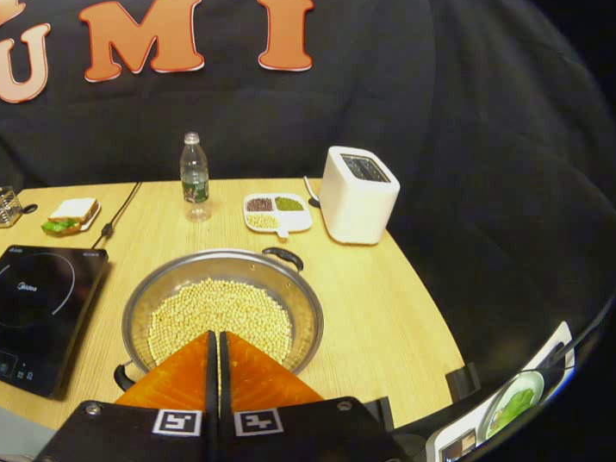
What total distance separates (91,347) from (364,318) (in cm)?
43.8

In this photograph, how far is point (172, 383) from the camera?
8.5 cm

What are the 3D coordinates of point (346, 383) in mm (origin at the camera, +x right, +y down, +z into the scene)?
(76, 242, 339)

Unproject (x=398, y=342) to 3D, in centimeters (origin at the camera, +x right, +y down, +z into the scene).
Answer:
(16.6, 20.4, 41.1)

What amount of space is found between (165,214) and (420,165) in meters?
0.856

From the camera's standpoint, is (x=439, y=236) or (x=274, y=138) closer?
(x=274, y=138)

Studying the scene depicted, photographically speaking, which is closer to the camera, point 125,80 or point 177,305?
point 177,305

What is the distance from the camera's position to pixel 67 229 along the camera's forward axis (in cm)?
43.7

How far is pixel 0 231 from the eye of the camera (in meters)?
0.371

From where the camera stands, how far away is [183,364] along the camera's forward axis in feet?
0.333

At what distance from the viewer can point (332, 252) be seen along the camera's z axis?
576 mm

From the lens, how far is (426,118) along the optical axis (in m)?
0.840

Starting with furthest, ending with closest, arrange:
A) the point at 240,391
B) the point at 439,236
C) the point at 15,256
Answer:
the point at 439,236 > the point at 15,256 > the point at 240,391

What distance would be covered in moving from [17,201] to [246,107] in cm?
73.5

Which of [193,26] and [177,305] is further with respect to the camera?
[193,26]

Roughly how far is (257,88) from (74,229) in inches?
25.36

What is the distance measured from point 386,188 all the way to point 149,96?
0.664 metres

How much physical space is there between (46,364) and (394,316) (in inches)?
21.38

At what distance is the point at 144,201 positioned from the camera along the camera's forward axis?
2.068 feet

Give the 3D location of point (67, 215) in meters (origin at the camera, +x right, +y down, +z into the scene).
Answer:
(-0.538, -0.035, 0.451)

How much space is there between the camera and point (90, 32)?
14.58 inches

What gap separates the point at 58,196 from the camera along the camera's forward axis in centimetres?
55.9

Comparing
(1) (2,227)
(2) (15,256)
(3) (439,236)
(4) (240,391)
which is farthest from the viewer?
(3) (439,236)
